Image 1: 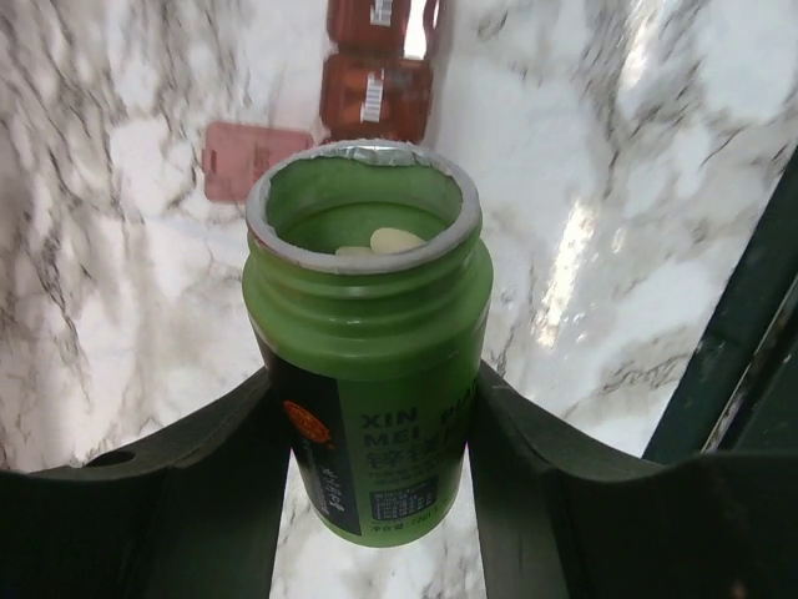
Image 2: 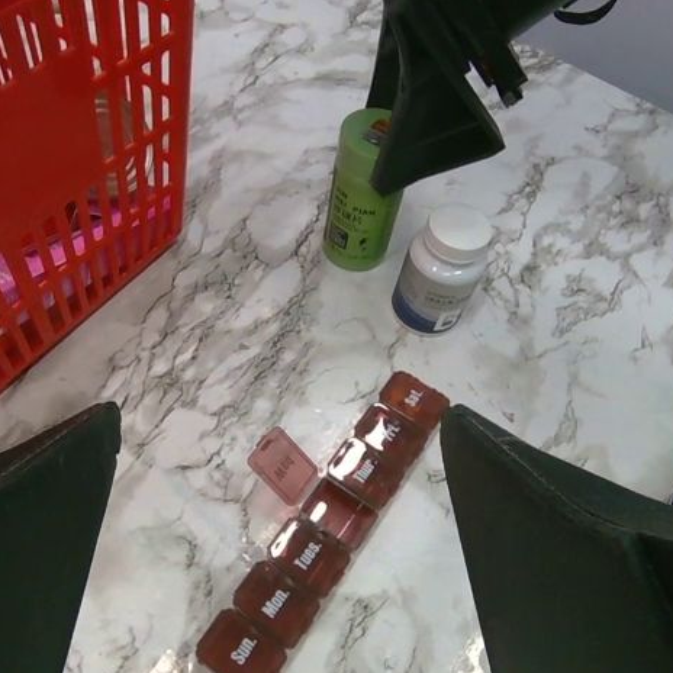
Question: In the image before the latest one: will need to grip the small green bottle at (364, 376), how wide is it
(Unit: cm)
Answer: approx. 4.4 centimetres

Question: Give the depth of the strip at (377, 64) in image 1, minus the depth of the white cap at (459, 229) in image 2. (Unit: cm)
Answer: -17.1 centimetres

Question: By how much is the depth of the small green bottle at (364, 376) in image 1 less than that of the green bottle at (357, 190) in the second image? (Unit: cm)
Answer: 28.1 centimetres

